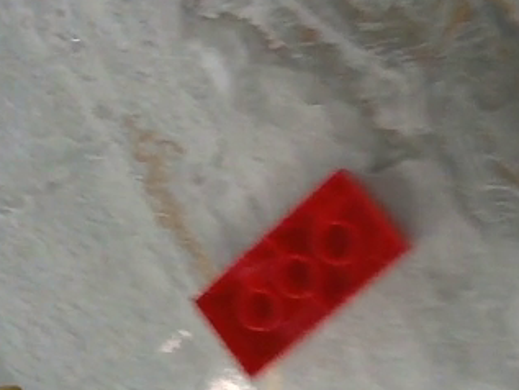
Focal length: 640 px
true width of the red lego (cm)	3.1
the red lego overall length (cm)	6.5
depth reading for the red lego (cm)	19.3
